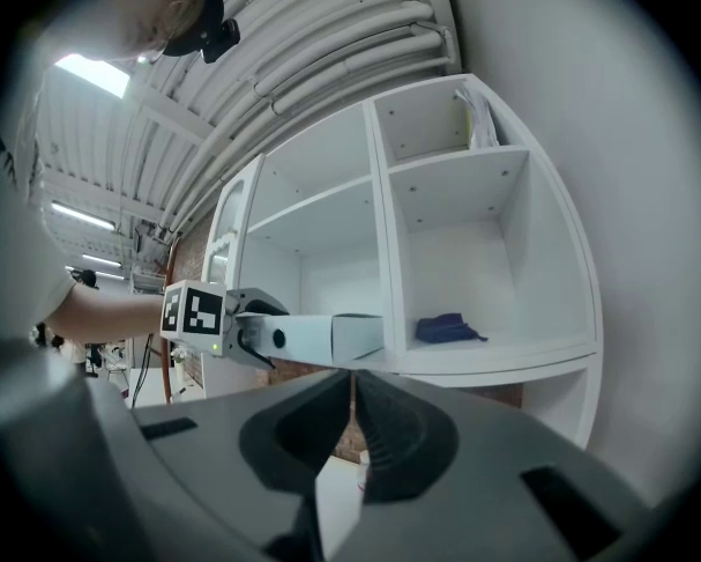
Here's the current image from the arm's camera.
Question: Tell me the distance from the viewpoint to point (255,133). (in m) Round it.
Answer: 0.90

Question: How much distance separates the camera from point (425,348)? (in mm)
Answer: 220

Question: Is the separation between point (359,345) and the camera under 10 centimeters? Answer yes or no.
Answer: No

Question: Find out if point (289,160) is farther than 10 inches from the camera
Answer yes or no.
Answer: Yes

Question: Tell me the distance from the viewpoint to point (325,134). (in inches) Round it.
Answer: 18

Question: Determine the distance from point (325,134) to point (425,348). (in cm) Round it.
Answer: 63

